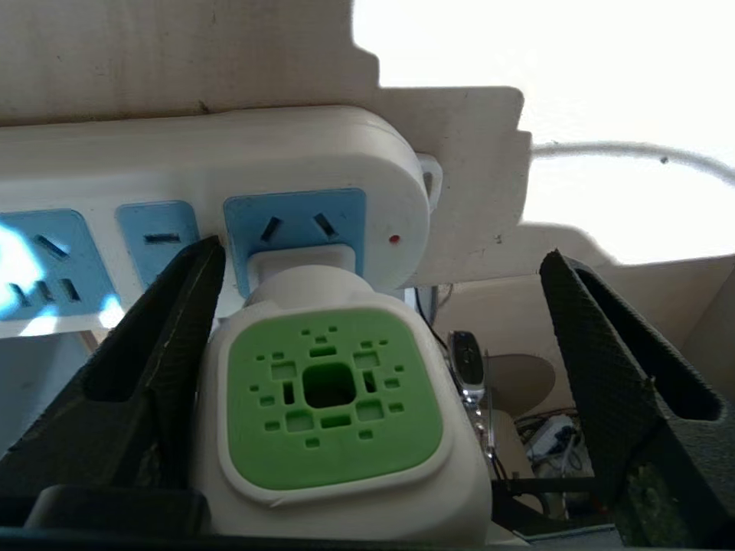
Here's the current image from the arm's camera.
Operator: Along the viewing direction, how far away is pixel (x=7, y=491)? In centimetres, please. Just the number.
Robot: 6
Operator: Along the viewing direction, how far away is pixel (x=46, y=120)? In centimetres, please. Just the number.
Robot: 13
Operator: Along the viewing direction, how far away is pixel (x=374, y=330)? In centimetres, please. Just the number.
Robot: 10
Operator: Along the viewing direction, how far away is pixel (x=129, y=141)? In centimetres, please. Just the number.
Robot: 13
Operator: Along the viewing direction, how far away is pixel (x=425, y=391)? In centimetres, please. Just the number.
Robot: 10
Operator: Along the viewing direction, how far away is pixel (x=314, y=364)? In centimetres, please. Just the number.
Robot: 10
